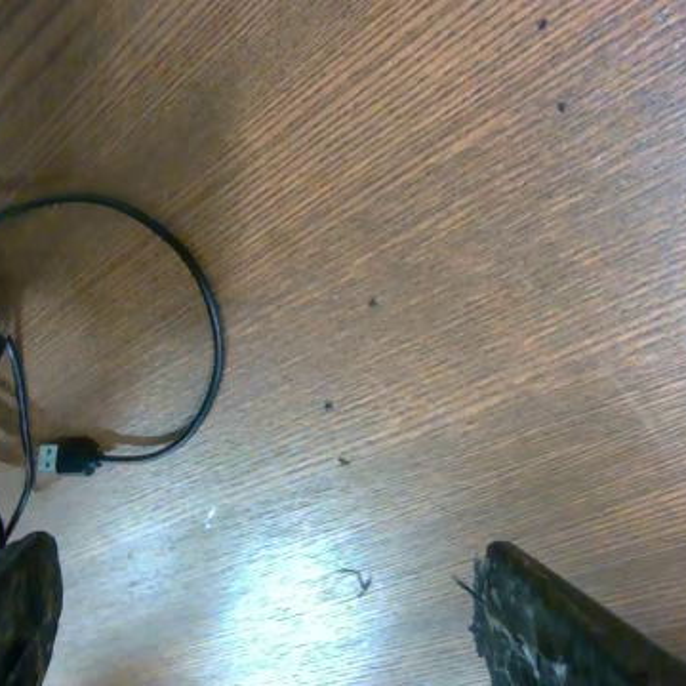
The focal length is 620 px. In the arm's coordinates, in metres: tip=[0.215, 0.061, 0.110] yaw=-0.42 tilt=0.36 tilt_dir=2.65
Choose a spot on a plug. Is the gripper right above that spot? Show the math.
Plug: pixel (71, 456)
Going straight down, the gripper lands at: (409, 313)
Error right in the picture ≈ -0.140 m
Error up in the picture ≈ -0.086 m
Picture right, in the arm's axes = (cos(yaw), sin(yaw)) = (cos(-0.42), sin(-0.42)) = (0.913, -0.408)
Picture up, in the arm's axes = (-sin(yaw), cos(yaw)) = (0.408, 0.913)
Move = error right * picture right + error up * picture up = -0.140 * (0.913, -0.408) + (-0.086) * (0.408, 0.913) = (-0.163, -0.021) m
Target = tip + move = (0.215, 0.061) + (-0.163, -0.021) = (0.052, 0.040) m
Distance to move = sqrt((-0.163)^2 + (-0.021)^2) = 0.164 m
Lined up (within 0.02 m)? 0.164 >= 0.02, so no
